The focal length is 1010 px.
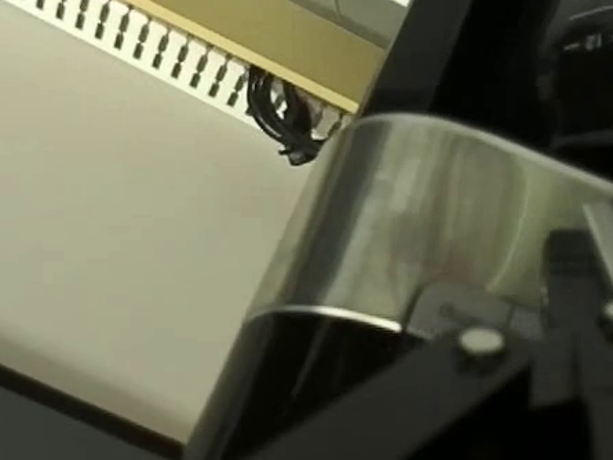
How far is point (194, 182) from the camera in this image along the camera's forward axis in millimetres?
627

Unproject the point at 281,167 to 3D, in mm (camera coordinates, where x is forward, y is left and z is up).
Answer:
(647, 15, 40)

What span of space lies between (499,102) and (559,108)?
0.091ft

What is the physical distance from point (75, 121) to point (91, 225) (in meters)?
0.07

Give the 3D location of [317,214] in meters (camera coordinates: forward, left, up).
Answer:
(0.201, -0.002, 0.003)

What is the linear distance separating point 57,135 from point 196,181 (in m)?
0.08

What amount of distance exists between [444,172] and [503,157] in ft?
0.04

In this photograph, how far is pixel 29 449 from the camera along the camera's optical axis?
1.749 feet

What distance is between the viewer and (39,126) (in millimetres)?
615

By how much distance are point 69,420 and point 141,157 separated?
0.535ft

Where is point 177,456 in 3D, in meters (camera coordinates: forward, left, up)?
(0.552, 0.066, -0.118)

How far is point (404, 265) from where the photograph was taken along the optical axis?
0.18m

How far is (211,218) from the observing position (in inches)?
24.33

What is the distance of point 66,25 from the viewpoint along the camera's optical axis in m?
0.65

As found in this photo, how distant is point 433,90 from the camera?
0.27 m

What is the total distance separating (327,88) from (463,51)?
1.103ft

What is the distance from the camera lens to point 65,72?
63.6 centimetres

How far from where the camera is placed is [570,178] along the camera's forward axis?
0.19 metres
